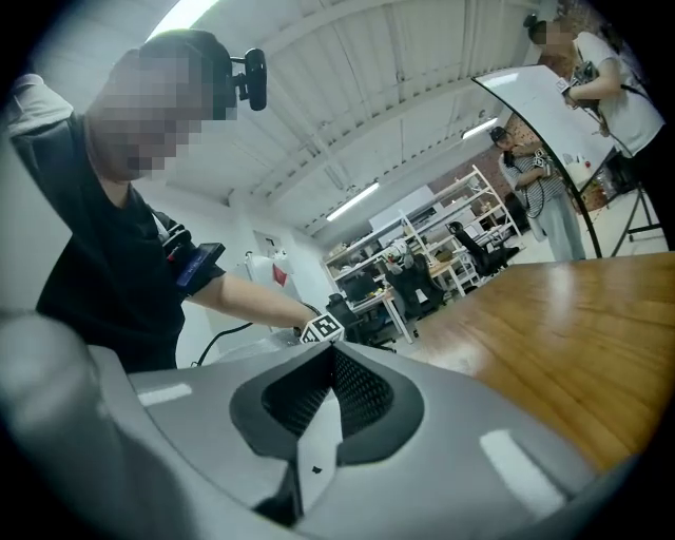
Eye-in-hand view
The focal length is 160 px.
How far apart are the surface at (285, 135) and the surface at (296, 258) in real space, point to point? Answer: Roughly 1.58 meters in a straight line.
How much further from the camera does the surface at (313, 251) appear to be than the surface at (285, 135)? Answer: About 1.99 meters further away.
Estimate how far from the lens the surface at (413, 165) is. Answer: Roughly 2.82 meters from the viewpoint.
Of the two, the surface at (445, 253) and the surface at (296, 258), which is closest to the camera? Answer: The surface at (296, 258) is closest.
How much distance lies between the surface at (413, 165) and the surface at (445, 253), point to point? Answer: About 1.92 meters apart.
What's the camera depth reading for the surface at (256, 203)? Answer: It's roughly 2.01 meters from the lens.
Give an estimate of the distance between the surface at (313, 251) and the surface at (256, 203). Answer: I'd say 1.68 meters.
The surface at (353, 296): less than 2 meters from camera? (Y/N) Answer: N
